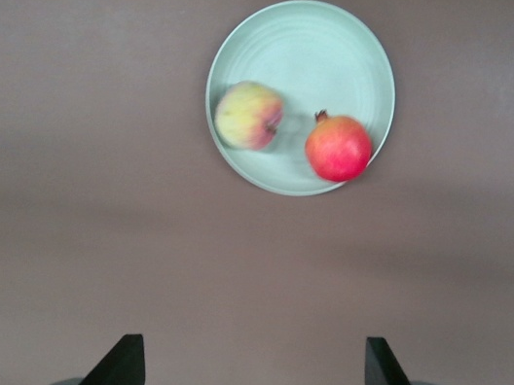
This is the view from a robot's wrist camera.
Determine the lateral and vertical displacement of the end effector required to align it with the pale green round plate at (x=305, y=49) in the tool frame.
Right by 41 mm, then up by 217 mm.

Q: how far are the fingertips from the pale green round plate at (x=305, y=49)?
385 mm.

